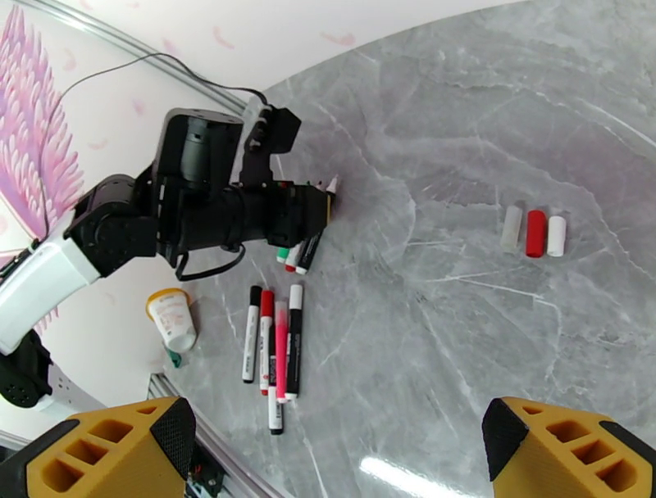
camera distance: the spot at (298, 431) less than the spot at (47, 246)?
no
camera distance: the spot at (240, 178) less than the pen caps at (536, 233)?
no
camera distance: the spot at (193, 353) less than the spot at (362, 82)?
no
